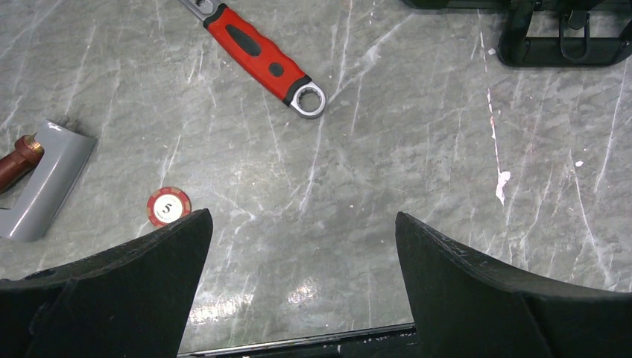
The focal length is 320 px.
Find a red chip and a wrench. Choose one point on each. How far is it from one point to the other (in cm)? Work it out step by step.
Red chip: at (168, 206), depth ≈ 29.7 cm
Wrench: at (257, 51), depth ≈ 29.1 cm
Difference in the image plane ≈ 16.4 cm
Depth difference = 29.7 - 29.1 = 0.6 cm
Straight-line distance = √(difference in the image plane² + depth difference²) = √(16.4² + 0.6²) = 16.4 cm
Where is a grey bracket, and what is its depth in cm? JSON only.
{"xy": [45, 179], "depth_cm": 27.2}
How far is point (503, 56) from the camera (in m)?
0.308
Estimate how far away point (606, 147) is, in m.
0.321
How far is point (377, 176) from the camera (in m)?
0.309
